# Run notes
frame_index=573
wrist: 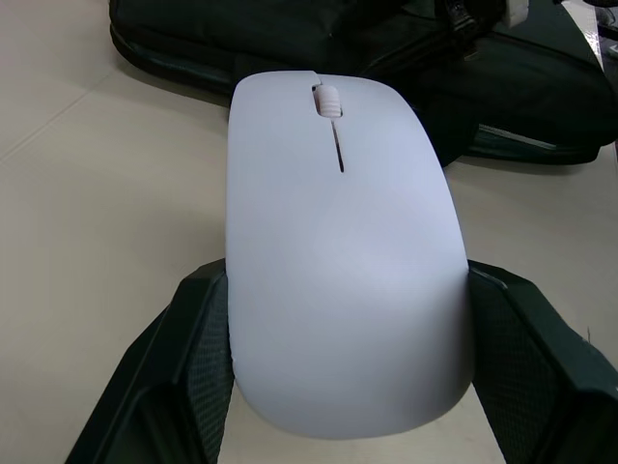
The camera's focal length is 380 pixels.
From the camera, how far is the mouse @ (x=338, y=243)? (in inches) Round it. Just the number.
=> 3
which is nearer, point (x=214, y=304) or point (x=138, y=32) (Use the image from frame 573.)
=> point (x=214, y=304)
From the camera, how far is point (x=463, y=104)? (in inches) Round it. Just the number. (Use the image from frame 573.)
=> 10
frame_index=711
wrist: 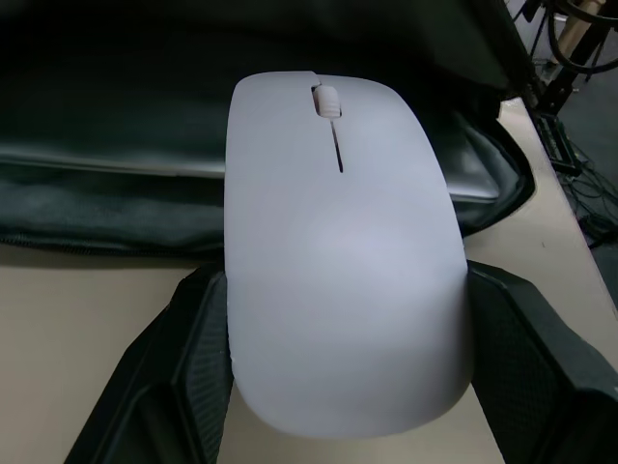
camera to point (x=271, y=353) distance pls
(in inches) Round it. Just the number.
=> 3
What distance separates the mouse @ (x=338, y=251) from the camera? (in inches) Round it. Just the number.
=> 3
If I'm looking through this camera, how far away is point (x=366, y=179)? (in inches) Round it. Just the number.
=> 4
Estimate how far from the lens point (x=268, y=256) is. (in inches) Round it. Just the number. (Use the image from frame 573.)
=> 3
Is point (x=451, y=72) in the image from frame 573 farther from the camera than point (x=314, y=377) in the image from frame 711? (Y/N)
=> Y
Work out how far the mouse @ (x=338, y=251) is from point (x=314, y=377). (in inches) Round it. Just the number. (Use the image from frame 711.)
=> 1
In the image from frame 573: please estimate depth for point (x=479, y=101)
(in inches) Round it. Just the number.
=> 10
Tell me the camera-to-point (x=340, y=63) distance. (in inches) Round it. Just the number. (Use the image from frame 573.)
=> 10
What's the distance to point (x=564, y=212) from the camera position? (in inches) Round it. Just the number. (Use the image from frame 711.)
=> 10
